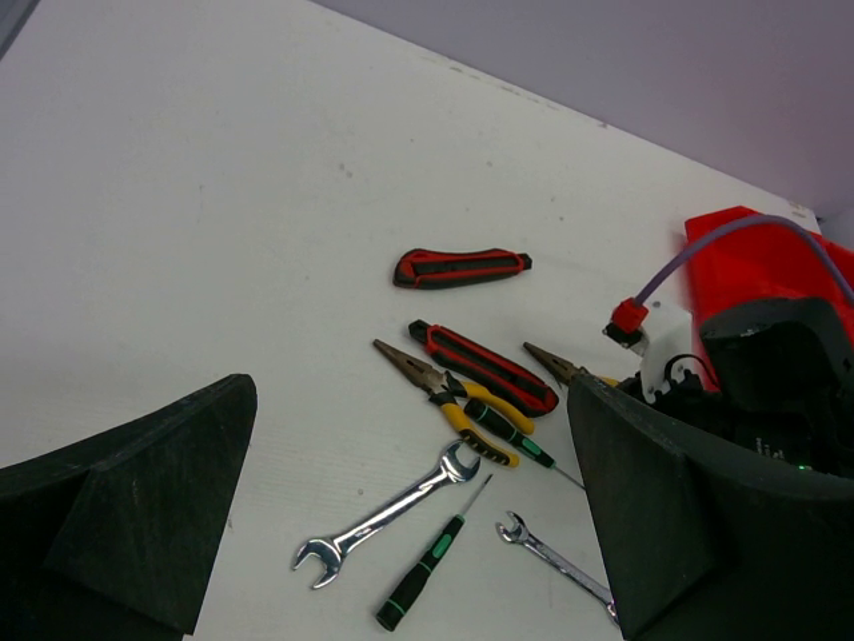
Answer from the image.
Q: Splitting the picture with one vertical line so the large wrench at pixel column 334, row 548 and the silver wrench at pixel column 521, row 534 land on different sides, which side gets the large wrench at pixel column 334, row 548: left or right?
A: Left.
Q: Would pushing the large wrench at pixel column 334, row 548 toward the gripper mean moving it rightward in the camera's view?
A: Yes.
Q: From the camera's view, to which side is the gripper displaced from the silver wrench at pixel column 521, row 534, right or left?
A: Left.
